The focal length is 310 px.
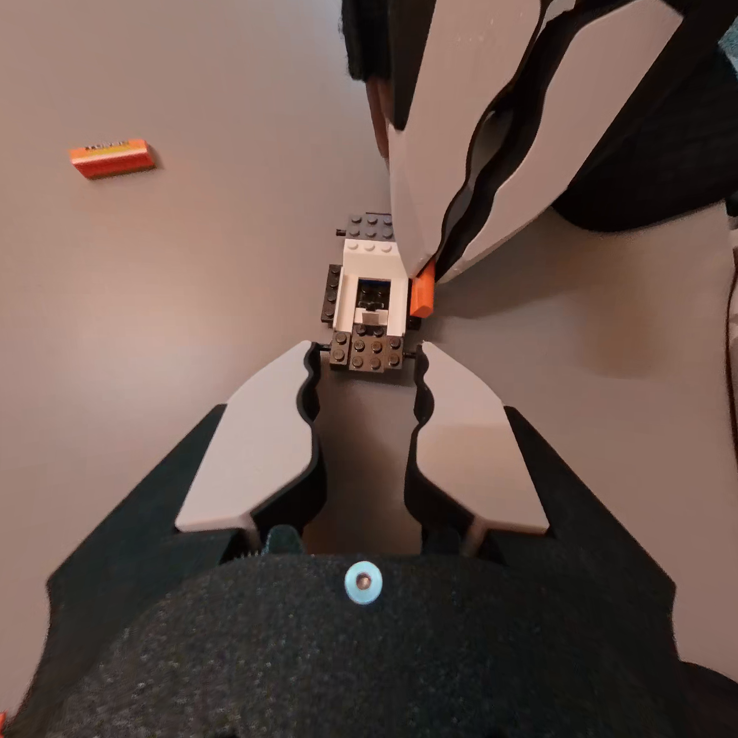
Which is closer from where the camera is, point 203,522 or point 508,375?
point 203,522

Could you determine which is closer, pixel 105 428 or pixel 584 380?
pixel 105 428

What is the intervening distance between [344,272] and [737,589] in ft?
0.89

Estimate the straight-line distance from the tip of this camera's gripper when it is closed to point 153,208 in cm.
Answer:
12.7

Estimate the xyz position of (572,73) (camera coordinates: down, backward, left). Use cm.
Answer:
(-8.1, -8.5, -5.6)

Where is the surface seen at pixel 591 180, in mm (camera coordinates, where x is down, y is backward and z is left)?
(-110, -182, -130)

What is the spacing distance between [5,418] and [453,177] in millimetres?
198

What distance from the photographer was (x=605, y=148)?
0.10 meters

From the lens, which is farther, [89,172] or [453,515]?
[89,172]

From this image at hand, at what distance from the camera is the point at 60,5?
16.4 cm

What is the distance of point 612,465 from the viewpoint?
0.17m

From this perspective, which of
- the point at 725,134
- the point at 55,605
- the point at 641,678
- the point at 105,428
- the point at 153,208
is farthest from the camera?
the point at 725,134

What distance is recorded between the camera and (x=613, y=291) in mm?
192

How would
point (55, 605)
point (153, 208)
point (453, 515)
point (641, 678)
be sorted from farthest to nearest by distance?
1. point (153, 208)
2. point (55, 605)
3. point (453, 515)
4. point (641, 678)

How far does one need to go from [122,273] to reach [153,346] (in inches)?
1.52

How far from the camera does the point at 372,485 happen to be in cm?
14.8

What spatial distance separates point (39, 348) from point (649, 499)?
311mm

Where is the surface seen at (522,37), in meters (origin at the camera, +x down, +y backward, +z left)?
(-0.084, -0.079, -0.039)

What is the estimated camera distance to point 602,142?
98mm

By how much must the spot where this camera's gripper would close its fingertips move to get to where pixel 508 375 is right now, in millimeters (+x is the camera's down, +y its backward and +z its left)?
(13, -27, -78)

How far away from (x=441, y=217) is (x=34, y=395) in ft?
0.59

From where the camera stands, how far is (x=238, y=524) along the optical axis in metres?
0.06

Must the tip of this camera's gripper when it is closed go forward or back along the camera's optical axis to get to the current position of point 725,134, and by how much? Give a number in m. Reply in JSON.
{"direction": "forward", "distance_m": 0.059}

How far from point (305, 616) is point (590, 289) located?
0.22 metres

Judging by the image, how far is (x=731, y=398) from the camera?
192mm

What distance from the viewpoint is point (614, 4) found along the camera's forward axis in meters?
0.08

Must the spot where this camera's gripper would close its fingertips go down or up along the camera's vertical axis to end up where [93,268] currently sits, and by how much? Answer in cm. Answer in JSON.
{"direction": "up", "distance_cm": 3.8}
